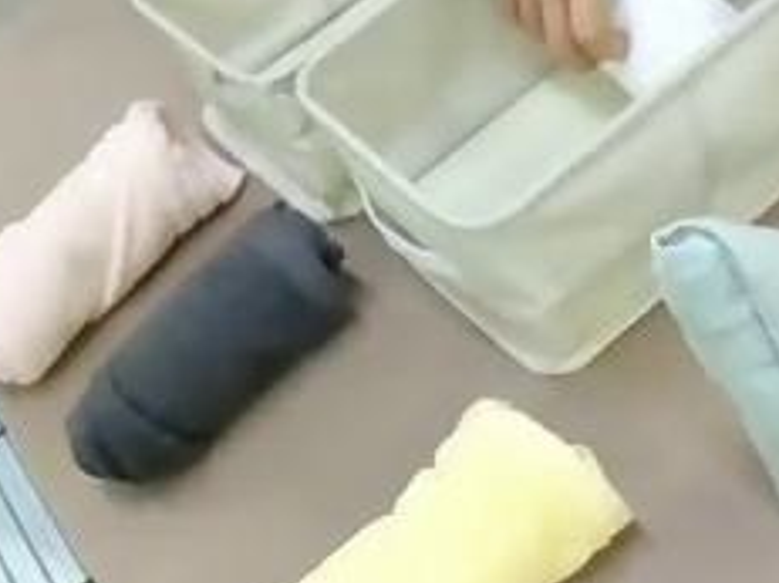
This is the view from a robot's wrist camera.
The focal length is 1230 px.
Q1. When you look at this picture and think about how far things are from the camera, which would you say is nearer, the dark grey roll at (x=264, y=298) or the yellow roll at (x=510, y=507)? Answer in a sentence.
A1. The dark grey roll at (x=264, y=298) and the yellow roll at (x=510, y=507) differ in depth, and the closer of them is the yellow roll.

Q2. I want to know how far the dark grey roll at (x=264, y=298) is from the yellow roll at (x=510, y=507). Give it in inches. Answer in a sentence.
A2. The real-world distance between the dark grey roll at (x=264, y=298) and the yellow roll at (x=510, y=507) is approximately 9.3 in.

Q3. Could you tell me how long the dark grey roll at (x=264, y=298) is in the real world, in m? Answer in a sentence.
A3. Tip to tip, the dark grey roll at (x=264, y=298) measures about 0.215 m.

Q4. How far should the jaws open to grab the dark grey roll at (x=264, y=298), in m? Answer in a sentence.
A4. Edge to edge, the dark grey roll at (x=264, y=298) spans 0.080 m.

